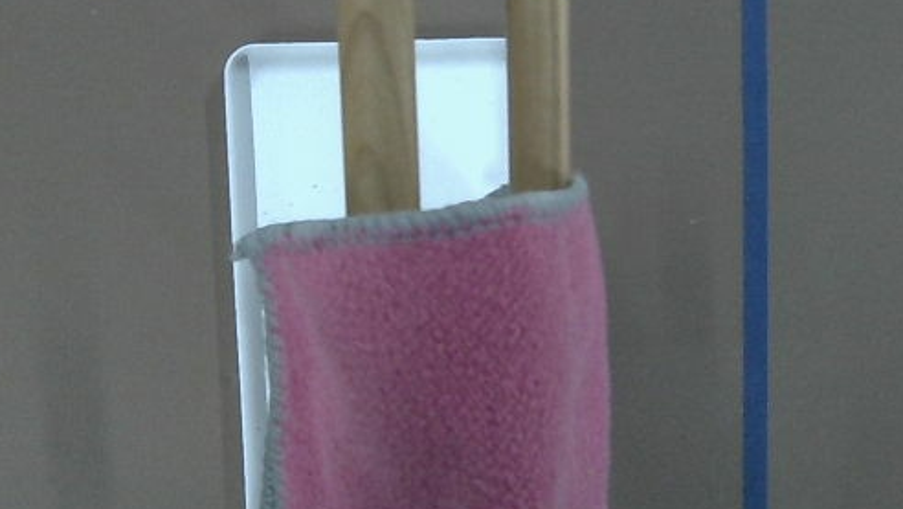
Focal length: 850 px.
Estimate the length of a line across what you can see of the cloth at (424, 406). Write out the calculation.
Real size ≈ 7.2 cm
Edge pixels: (271, 412), (608, 399)
Size in pixels = √((608 - 271)² + (412 - 399)²) = 337 px
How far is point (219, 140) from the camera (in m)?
0.29
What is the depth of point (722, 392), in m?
0.33
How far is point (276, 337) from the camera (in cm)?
17.1
